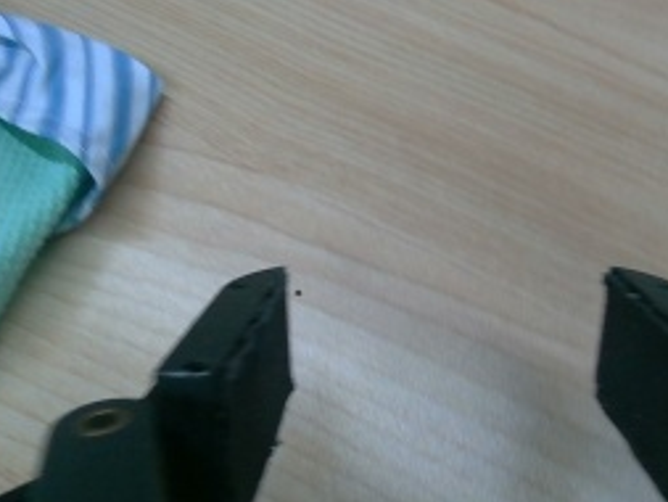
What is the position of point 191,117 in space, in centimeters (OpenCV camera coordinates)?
(-3.8, -3.6, 16.4)

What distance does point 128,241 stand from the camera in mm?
147

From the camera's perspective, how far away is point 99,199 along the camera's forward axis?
0.505ft

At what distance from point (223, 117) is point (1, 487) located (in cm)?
10.1

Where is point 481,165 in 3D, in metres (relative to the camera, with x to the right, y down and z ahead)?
(0.039, -0.022, 0.147)

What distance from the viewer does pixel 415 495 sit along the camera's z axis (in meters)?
0.112

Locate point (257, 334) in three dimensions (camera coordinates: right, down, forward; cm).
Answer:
(-1.0, 1.1, 7.9)

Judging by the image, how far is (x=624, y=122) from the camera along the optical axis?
0.149 meters

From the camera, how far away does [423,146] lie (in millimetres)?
152

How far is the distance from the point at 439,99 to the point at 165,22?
0.088m

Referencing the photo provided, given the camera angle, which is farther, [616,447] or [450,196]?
[450,196]

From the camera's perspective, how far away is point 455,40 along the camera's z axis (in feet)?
0.550

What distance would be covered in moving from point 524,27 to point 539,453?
0.401 feet

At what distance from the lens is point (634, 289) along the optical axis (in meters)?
0.084

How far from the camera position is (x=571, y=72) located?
0.158 m

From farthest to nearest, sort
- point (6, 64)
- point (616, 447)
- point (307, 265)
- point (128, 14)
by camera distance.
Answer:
1. point (128, 14)
2. point (6, 64)
3. point (307, 265)
4. point (616, 447)

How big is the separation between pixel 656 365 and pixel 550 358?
4.7 cm

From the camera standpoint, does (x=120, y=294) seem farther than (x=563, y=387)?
Yes

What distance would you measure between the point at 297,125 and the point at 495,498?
105 millimetres

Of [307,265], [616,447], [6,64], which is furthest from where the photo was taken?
[6,64]

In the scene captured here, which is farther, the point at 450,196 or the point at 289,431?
the point at 450,196

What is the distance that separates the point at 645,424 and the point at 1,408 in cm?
12.9

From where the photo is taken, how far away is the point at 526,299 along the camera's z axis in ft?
0.422
